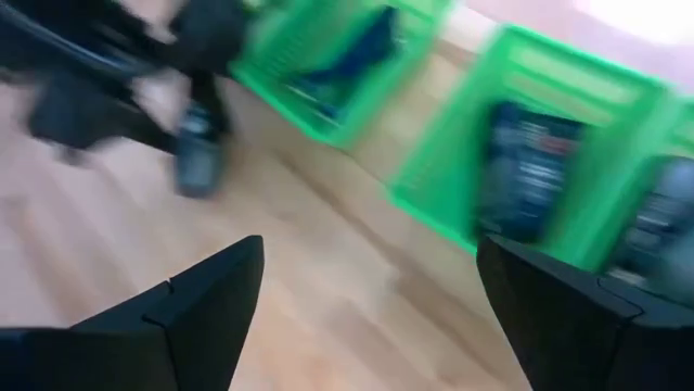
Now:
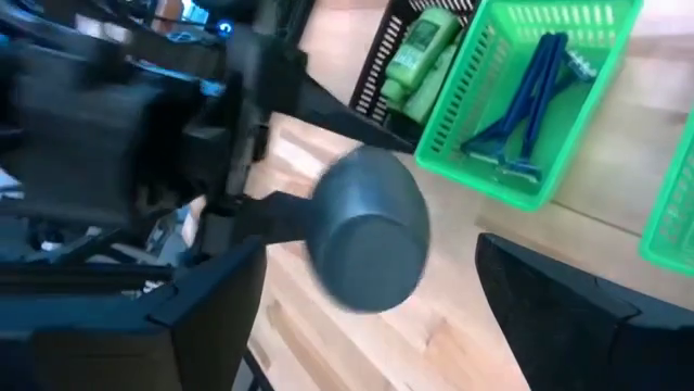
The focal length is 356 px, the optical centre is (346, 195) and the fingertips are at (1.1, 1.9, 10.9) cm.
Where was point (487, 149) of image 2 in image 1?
[306, 86]
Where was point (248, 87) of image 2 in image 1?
out of view
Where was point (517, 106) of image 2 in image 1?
[340, 59]
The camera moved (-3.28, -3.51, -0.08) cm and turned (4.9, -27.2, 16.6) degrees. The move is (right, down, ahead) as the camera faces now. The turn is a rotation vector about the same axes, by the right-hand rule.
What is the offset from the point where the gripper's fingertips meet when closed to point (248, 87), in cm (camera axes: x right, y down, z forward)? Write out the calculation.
Same point in image 1: out of view, so can't triangulate
Depth by eye ≈ 16.7 cm
Right of the camera = (x - centre x) * depth / focal length = (248 - 346) * 16.7 / 356 = -4.6 cm
Down from the camera = (y - centre y) * depth / focal length = (87 - 195) * 16.7 / 356 = -5.1 cm
From the fingertips = (right, down, depth) - fingertips = (-4.6, -5.1, 16.7) - (1.1, 1.9, 10.9) = (-5.7, -7.0, 5.8) cm
Between the fingers? no
